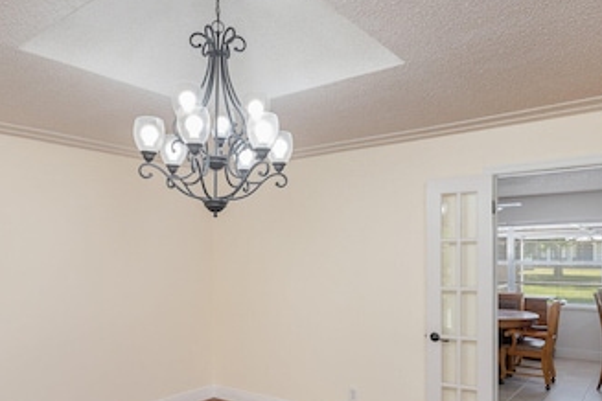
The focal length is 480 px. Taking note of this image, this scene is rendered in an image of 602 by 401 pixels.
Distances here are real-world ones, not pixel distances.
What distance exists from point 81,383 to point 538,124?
4.09 meters

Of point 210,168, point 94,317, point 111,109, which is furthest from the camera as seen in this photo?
point 94,317

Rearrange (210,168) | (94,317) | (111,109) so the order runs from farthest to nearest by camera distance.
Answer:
(94,317)
(111,109)
(210,168)

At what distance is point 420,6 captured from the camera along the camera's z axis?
202 cm

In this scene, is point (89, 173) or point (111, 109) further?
point (89, 173)

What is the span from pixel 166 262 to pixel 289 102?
91.8 inches

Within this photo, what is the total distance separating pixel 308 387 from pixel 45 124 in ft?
10.3

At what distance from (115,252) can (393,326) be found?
2534 millimetres

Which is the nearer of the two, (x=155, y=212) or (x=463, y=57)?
(x=463, y=57)

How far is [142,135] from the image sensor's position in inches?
86.5

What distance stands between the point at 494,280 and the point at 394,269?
31.2 inches

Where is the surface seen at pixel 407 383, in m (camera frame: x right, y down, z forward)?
(0.87, 1.52, 3.87)

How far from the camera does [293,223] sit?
4.67 m

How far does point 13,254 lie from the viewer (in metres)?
3.57

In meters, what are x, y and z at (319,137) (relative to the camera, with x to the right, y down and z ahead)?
(0.14, -0.48, 4.00)

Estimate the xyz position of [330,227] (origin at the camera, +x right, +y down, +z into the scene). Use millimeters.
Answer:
(258, 268, 4446)

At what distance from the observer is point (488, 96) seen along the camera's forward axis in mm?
3072

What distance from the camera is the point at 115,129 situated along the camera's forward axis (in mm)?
3645

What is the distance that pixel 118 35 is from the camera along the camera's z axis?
108 inches

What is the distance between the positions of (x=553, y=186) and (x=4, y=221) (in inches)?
266

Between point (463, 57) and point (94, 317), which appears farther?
point (94, 317)

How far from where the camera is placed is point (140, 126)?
2.21 metres

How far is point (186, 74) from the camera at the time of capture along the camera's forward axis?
3.18m
